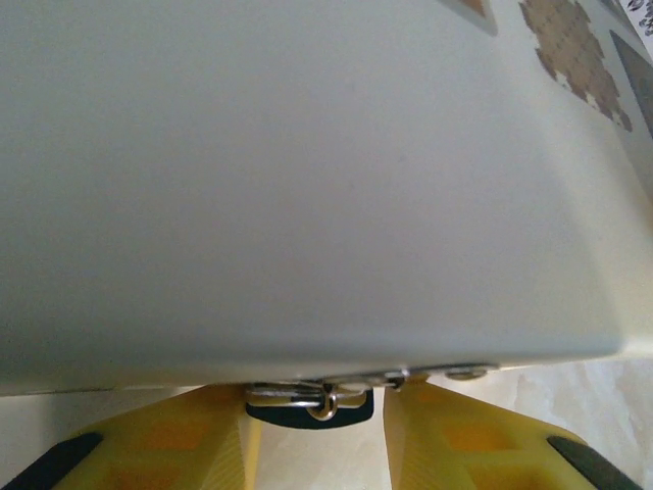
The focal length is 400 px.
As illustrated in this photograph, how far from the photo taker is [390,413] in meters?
0.087

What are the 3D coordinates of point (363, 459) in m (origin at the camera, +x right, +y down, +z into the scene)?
(0.013, 0.062, 0.118)

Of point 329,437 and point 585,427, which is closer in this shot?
point 329,437

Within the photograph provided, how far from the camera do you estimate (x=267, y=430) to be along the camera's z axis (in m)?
0.106

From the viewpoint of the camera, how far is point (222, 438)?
0.063m

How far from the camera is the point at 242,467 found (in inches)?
2.86

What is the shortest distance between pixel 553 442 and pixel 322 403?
0.130 feet

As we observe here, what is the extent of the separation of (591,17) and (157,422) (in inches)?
5.20

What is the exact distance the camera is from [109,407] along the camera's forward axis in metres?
0.089

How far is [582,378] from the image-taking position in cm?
19.5

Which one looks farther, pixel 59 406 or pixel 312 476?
pixel 312 476

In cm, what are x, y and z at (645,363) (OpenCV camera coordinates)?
(19.3, 6.9, 23.6)

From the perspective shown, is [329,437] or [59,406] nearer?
[59,406]

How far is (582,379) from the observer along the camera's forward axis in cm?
19.5

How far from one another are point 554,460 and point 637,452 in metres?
0.199

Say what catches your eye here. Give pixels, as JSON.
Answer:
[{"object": "padlock", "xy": [309, 412]}]

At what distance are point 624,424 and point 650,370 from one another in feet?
0.194

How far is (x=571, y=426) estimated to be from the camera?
0.583 feet
